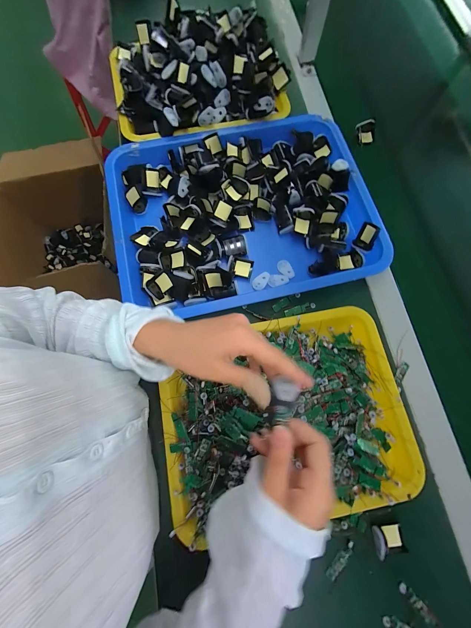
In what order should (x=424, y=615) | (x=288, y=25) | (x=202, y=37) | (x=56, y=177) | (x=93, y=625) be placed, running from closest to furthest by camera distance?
(x=93, y=625)
(x=424, y=615)
(x=202, y=37)
(x=288, y=25)
(x=56, y=177)

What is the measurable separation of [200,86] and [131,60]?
17.3 cm

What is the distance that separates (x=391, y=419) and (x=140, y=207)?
53.5 centimetres

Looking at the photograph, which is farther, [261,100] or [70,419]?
[261,100]

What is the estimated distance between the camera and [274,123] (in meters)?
0.457

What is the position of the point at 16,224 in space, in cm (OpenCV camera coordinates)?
(-87.7, -35.9, 97.1)

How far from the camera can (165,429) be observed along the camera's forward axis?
0.322 metres

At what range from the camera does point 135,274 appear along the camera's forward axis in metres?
0.396

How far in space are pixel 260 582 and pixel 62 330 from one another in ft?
0.929

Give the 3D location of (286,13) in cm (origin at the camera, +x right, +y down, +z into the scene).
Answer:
(12.6, -74.3, 59.8)

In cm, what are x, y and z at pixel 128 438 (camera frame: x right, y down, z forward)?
(-10.2, 11.8, 23.0)

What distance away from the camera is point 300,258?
1.401 feet

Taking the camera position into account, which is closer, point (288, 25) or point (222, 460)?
point (222, 460)

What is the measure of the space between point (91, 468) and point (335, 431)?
0.910 feet

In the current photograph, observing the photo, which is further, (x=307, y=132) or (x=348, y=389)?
(x=307, y=132)

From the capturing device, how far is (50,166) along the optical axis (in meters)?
0.884

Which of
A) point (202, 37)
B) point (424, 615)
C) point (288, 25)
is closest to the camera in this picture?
point (424, 615)

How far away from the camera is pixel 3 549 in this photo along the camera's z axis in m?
0.135

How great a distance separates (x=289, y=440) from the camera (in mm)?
193

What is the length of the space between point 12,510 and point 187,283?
0.976 ft

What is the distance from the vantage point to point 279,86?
0.481 metres

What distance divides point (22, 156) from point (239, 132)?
3.158 feet

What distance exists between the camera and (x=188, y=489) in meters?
0.310
